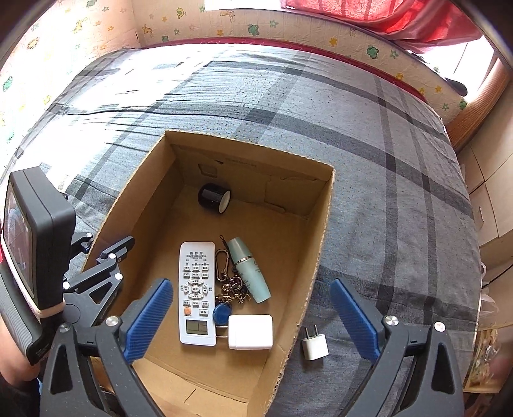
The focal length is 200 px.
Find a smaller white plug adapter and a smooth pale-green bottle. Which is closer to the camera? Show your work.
Smaller white plug adapter: at (314, 346), depth ≈ 19.9 cm
Smooth pale-green bottle: at (250, 269), depth ≈ 23.3 cm
Compare the depths: 19.9 < 23.3
Closer: smaller white plug adapter
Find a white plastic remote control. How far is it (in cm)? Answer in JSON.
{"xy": [197, 292], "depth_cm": 22.3}
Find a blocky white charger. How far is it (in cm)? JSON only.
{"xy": [252, 332], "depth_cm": 19.8}
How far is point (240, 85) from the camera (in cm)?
45.2
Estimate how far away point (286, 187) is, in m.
0.24
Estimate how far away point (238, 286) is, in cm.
23.9
